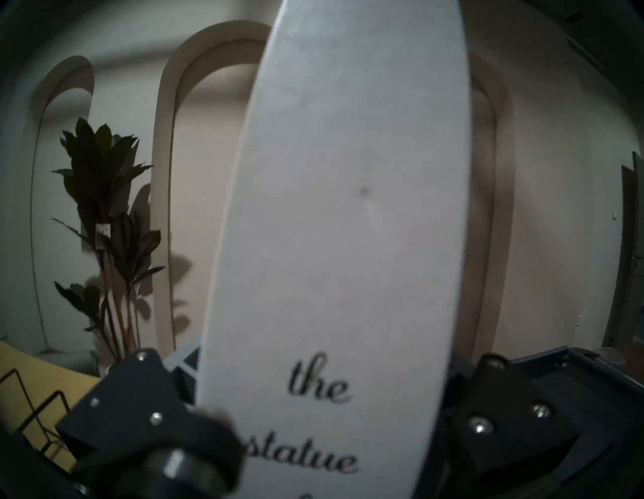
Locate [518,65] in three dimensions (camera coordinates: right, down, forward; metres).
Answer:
(1.325, -1.213, 1.249)

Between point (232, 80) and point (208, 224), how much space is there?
891 mm

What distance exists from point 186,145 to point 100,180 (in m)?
0.548

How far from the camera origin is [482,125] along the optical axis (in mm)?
1476

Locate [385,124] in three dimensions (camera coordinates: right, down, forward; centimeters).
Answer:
(1.7, -3.1, 5.8)

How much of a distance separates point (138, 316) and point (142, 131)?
104.4cm

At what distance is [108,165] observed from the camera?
98.9cm

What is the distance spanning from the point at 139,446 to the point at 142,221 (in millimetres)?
1509

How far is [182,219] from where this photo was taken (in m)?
1.441

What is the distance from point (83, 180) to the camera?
0.914 meters

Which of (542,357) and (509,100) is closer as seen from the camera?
(542,357)

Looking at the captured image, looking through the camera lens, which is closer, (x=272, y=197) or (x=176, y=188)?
(x=272, y=197)

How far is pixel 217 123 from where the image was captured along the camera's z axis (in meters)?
1.386

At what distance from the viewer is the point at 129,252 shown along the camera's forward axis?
1.182 metres

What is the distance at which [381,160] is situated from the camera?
0.058 meters

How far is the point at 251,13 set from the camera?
1.146m

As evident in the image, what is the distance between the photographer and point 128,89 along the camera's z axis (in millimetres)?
1146

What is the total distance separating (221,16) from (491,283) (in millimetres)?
2330

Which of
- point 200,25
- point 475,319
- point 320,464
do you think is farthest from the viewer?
point 475,319

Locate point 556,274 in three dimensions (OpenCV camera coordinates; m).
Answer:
(1.625, 0.182, 1.400)

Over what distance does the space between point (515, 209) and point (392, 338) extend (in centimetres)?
176.1

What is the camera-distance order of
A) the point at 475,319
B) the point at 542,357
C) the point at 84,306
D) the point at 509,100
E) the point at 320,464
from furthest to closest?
the point at 475,319
the point at 509,100
the point at 84,306
the point at 542,357
the point at 320,464

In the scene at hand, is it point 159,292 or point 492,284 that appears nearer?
point 159,292
